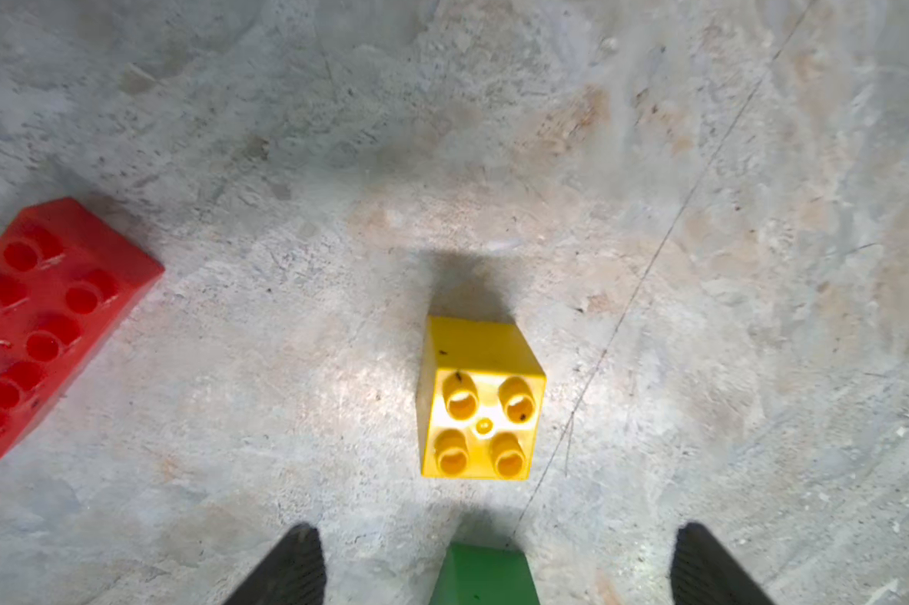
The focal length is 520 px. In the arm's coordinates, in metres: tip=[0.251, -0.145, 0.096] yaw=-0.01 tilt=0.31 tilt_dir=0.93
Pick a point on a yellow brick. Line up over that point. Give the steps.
Yellow brick: at (482, 379)
Going straight down, the gripper lands at: (464, 408)
Offset right in the image: about 0.006 m
Offset up in the image: about 0.006 m
Image right, in the arm's axes = (cos(yaw), sin(yaw)) = (cos(-0.01), sin(-0.01)) = (1.000, -0.010)
Image up, in the arm's axes = (-sin(yaw), cos(yaw)) = (0.010, 1.000)
Move = offset right * image right + offset up * image up = 0.006 * (1.000, -0.010) + 0.006 * (0.010, 1.000) = (0.006, 0.006) m
Goal = tip + move = (0.251, -0.145) + (0.006, 0.006) = (0.257, -0.139) m
Distance to move = sqrt(0.006^2 + 0.006^2) = 0.008 m
Lined up already (within 0.02 m)? 0.008 < 0.02, so yes
